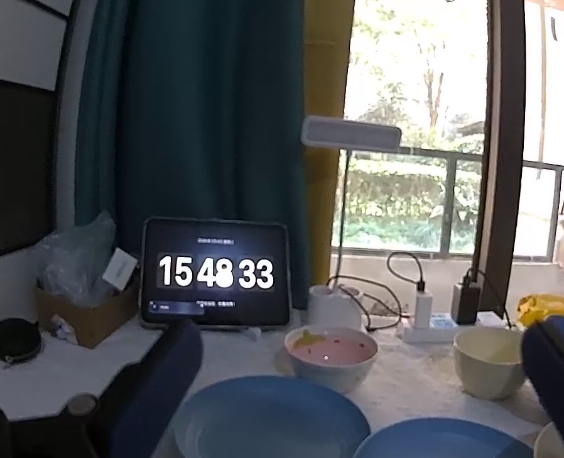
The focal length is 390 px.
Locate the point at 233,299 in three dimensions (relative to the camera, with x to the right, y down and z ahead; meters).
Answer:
(-0.079, 0.112, 0.605)

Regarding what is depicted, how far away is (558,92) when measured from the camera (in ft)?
6.044

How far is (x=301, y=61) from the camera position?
1.837 ft

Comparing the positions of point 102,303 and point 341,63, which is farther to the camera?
point 341,63

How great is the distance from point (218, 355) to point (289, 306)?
15.1 centimetres

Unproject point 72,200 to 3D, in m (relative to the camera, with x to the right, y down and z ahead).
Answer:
(-0.377, -0.046, 0.612)

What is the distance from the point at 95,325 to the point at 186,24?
500mm

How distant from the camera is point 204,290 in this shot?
60.0 cm

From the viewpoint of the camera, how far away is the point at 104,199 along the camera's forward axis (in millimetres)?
673

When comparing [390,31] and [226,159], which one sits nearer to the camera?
[226,159]

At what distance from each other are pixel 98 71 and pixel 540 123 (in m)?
2.363

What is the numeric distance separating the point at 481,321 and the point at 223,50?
0.642 meters

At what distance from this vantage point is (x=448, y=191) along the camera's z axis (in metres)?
2.011

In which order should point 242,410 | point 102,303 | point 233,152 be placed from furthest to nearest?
1. point 233,152
2. point 102,303
3. point 242,410

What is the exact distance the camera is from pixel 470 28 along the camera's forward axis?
62.65 inches

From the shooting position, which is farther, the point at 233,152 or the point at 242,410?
the point at 233,152

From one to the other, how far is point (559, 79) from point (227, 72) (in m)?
2.273

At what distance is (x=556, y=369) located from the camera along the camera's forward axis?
0.074 m

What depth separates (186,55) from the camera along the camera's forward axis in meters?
0.604

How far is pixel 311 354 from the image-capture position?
19.71 inches

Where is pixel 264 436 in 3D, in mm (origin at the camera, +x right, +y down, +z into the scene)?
(-26, 207, 347)

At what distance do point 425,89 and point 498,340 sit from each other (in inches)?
61.13

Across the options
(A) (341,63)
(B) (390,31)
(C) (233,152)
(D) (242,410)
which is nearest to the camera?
(D) (242,410)
